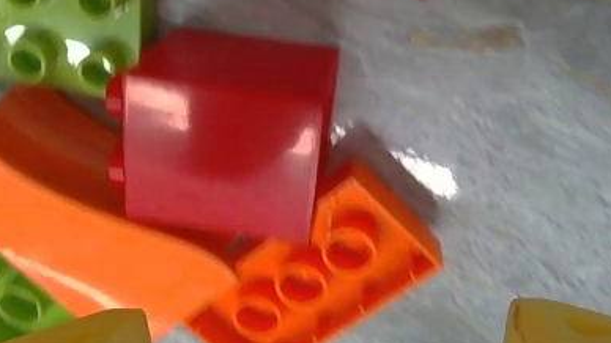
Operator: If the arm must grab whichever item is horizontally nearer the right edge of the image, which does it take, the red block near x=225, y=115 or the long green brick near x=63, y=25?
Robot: the red block
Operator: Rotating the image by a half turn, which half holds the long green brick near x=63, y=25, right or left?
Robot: right
